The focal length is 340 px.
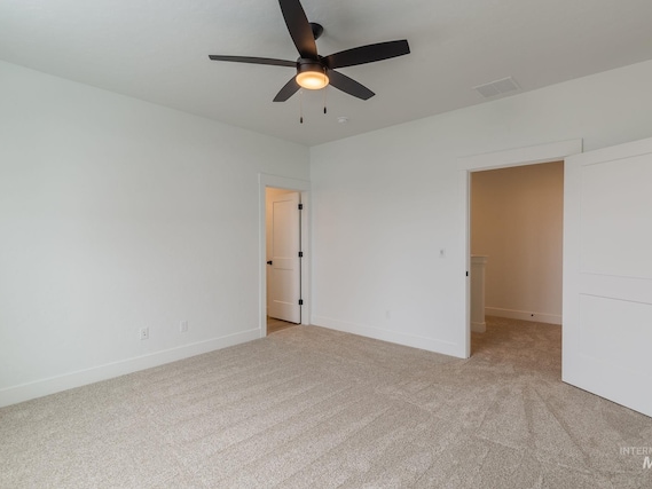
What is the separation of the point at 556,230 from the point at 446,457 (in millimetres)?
4589

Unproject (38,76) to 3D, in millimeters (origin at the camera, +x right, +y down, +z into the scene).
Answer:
(-2487, -1459, 3015)

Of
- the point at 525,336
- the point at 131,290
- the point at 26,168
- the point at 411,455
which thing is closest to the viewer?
the point at 411,455

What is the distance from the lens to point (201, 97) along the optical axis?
3518 millimetres

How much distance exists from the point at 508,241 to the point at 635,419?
12.3ft

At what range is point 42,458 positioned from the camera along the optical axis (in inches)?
83.9

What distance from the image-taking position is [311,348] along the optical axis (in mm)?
4173

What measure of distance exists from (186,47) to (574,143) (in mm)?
3427

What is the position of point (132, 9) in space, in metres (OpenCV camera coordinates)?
(-1.22, -1.49, 2.18)

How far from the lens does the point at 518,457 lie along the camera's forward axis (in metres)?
1.99

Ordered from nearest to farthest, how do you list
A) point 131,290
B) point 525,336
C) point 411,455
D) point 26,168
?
point 411,455, point 26,168, point 131,290, point 525,336

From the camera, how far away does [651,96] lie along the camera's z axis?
268cm

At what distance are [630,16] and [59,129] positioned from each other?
4523mm

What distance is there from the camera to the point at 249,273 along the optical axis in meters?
4.54

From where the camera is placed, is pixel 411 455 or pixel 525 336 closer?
pixel 411 455

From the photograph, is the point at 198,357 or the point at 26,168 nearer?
the point at 26,168

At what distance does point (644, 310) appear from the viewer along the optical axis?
248 centimetres

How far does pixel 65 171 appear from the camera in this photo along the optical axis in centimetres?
315

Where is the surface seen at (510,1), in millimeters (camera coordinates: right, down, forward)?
(1143, -1501, 2041)

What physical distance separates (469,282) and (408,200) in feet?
4.04

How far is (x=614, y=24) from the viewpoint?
221 centimetres

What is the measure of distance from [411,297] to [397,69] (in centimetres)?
260

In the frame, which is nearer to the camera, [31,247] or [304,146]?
[31,247]
